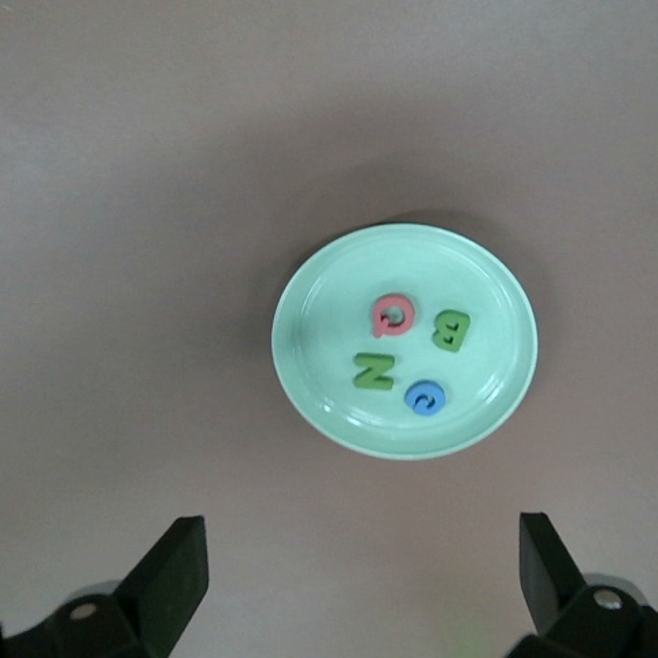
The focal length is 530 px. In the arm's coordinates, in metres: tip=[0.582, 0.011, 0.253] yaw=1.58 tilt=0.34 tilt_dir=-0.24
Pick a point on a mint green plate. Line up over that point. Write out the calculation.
Mint green plate: at (424, 263)
Spot straight below the gripper: (408, 264)
Offset right in the image ≈ 0.012 m
Offset up in the image ≈ 0.000 m
Image right, in the arm's axes = (cos(yaw), sin(yaw)) = (cos(1.58), sin(1.58)) = (-0.009, 1.000)
Image up, in the arm's axes = (-sin(yaw), cos(yaw)) = (-1.000, -0.009)
Move = offset right × image right + offset up × image up = 0.012 × (-0.009, 1.000) + 0.000 × (-1.000, -0.009) = (0.000, 0.012) m
Target = tip + move = (0.582, 0.011) + (0.000, 0.012) = (0.582, 0.023) m
Distance to move = √(0.000² + 0.012²) = 0.012 m
Lined up before moving (within 0.02 m)? 0.012 < 0.02, so yes
